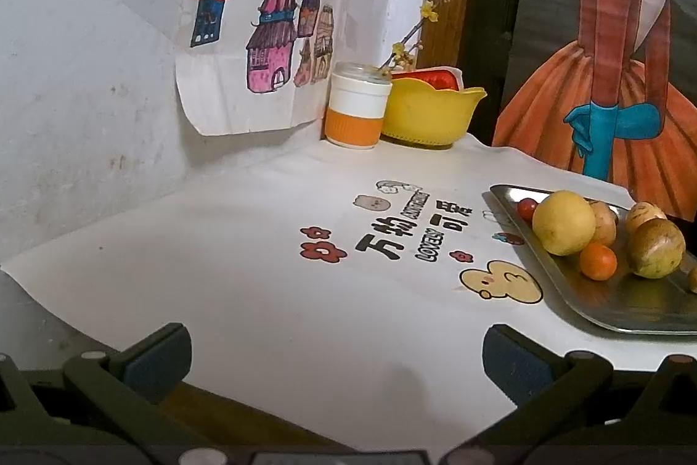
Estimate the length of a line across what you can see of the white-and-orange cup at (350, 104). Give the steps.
Physical size ≈ 7.7 cm
Edges: (328, 101), (385, 110)
Apparent size = √((385 − 328)² + (110 − 101)²) = 58 px
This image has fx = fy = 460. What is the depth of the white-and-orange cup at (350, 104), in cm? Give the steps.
Distance from the camera = focal length × physical size ÷ apparent size = 460 × 7.7 ÷ 58 = 61.1 cm
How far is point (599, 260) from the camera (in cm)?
31.3
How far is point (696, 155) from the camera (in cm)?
86.8
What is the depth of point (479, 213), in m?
0.437
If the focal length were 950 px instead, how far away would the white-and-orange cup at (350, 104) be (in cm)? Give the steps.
Distance from the camera = focal length × physical size ÷ apparent size = 950 × 7.7 ÷ 58 = 126.1 cm
